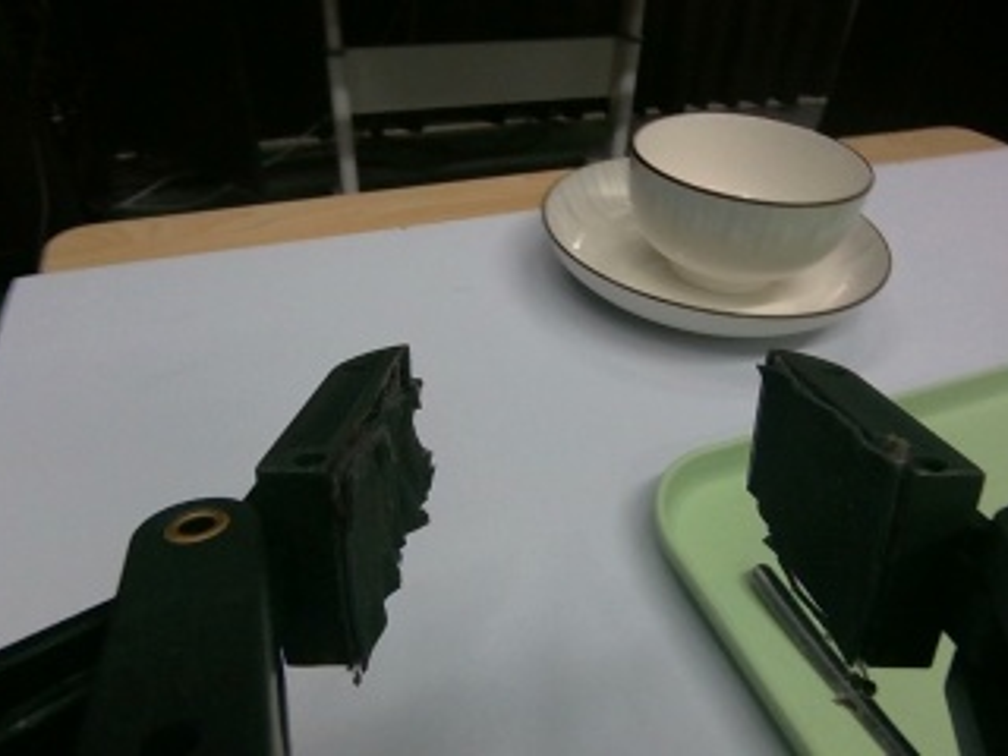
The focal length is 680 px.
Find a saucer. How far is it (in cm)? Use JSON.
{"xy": [839, 291], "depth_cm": 33.8}
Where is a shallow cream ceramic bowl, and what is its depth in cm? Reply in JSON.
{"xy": [757, 240], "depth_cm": 30.2}
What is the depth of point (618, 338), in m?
0.328
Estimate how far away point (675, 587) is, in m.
0.222
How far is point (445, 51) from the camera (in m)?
1.626
